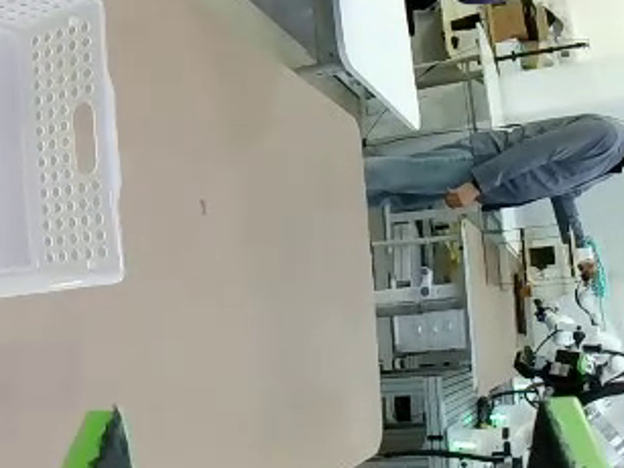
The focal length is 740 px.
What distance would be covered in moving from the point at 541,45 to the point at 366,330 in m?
3.733

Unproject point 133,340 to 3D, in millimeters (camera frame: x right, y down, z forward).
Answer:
(-153, 92, 615)

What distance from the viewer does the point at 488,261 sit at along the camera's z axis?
3.102m

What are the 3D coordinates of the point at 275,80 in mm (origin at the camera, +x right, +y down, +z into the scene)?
(-48, -202, 953)

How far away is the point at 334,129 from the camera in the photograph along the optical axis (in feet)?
3.752

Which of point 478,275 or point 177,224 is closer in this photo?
point 177,224

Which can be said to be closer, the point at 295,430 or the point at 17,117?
the point at 17,117

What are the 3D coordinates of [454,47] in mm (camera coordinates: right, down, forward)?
(959, -1245, 4774)

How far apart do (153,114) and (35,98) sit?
172mm

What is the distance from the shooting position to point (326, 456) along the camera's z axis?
3.162 feet

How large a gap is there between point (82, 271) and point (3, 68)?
166 mm

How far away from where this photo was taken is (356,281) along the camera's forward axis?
1.154 metres

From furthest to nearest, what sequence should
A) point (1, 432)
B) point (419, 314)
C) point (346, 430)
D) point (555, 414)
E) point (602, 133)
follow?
point (419, 314)
point (602, 133)
point (346, 430)
point (1, 432)
point (555, 414)

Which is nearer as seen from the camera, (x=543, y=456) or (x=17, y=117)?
(x=543, y=456)

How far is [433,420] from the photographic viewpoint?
2.806m

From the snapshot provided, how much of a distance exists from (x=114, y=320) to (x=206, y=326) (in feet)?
0.482

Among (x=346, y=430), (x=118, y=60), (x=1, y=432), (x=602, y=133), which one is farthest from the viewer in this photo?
(x=602, y=133)

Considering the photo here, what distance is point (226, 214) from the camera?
79.5cm

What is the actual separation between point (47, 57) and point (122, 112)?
0.422 feet

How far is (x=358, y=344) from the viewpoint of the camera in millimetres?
1133

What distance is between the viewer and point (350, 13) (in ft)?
4.586

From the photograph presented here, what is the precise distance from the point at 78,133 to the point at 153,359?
22.4cm

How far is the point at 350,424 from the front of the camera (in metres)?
1.057
